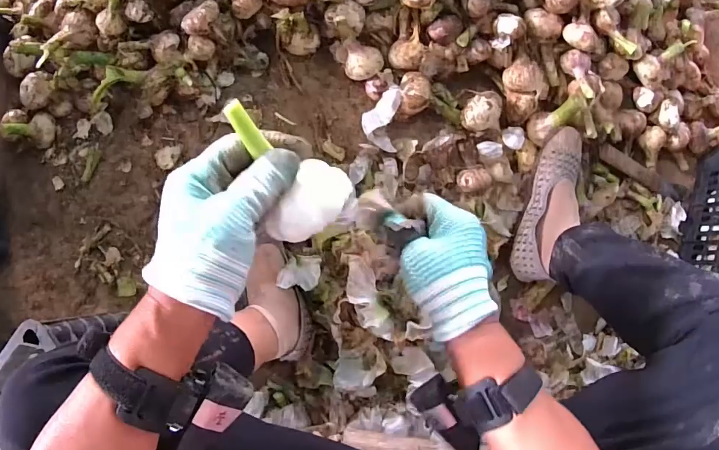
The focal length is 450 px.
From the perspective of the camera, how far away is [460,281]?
1.004 feet

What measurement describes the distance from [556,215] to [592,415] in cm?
30.0

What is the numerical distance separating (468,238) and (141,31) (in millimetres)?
504

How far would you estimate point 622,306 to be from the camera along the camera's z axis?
422 millimetres

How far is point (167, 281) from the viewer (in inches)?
8.66

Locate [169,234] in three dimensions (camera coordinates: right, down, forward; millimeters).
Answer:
(-103, 5, 230)

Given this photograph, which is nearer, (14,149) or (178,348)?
(178,348)

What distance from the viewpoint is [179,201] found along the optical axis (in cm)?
23.2

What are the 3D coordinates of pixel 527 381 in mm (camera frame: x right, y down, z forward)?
(115, 104, 277)

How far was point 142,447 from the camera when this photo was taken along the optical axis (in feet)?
0.763

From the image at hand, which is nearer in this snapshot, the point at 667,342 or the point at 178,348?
the point at 178,348

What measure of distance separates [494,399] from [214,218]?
0.212m

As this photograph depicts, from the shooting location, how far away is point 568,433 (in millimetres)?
258

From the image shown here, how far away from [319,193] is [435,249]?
9.7 cm

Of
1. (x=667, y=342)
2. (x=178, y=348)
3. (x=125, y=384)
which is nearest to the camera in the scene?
(x=125, y=384)

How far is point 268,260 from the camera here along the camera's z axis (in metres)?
0.547

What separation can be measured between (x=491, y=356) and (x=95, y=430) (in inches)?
9.95

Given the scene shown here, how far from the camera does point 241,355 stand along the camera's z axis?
42.8cm

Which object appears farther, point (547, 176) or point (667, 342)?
point (547, 176)

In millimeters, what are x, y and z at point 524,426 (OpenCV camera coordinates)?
(114, 135, 271)

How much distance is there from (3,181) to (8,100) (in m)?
0.141

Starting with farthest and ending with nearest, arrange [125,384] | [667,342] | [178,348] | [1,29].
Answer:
[1,29]
[667,342]
[178,348]
[125,384]

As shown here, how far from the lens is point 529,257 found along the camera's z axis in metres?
0.576
